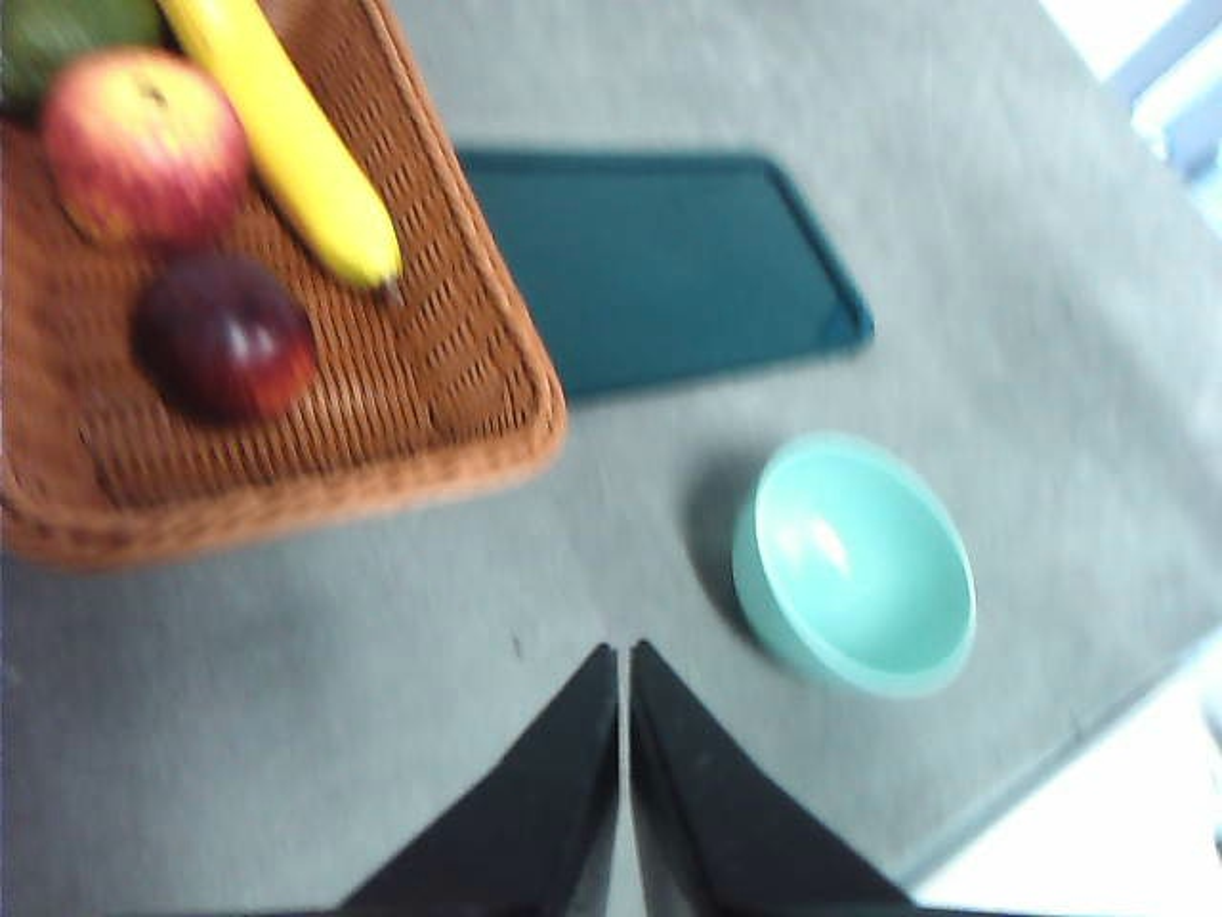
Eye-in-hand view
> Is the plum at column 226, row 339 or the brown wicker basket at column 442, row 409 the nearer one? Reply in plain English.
Measured from the camera, the closer of the plum at column 226, row 339 and the brown wicker basket at column 442, row 409 is the plum.
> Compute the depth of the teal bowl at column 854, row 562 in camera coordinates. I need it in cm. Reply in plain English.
The camera sees the teal bowl at column 854, row 562 at a depth of 46.5cm.
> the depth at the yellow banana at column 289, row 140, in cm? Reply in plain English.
From the lens, the yellow banana at column 289, row 140 is about 36.4cm away.
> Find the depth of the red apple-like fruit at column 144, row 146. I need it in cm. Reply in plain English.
In camera coordinates, the red apple-like fruit at column 144, row 146 has a depth of 30.6cm.
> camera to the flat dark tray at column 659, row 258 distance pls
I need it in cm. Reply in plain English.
From where the picture was taken, the flat dark tray at column 659, row 258 is about 50.4cm away.
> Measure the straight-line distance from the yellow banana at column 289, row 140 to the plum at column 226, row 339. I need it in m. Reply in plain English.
In the real scene, the yellow banana at column 289, row 140 and the plum at column 226, row 339 are separated by 0.116m, point to point.
